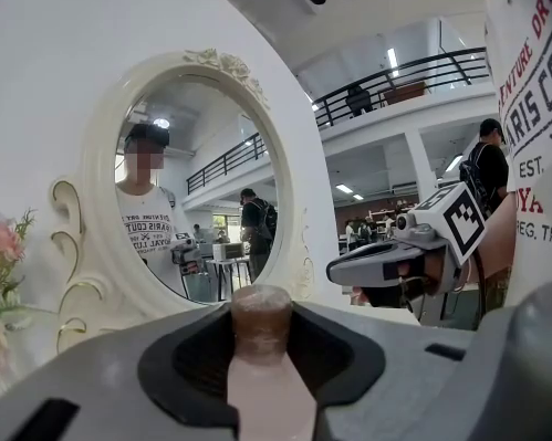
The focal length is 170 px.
Less than 30 cm between the lens and point <323, 208>? (Y/N)

N

How much distance separates the camera from point <105, 272>? Roughly is fine.

14 cm

Range to point <323, 237>? Roughly is fine.

77 cm

I'd like to know the distance between point <351, 276> and point <217, 69>. Roughly is fine.

53 cm

how far between point <323, 208> and point <105, 272>
Roughly is fine.

85 cm

farther from camera: point <217, 69> than point <405, 295>? (Y/N)

Y

Please tell me whether point <351, 276> or point <364, 98> is farther from the camera.

Point <364, 98>

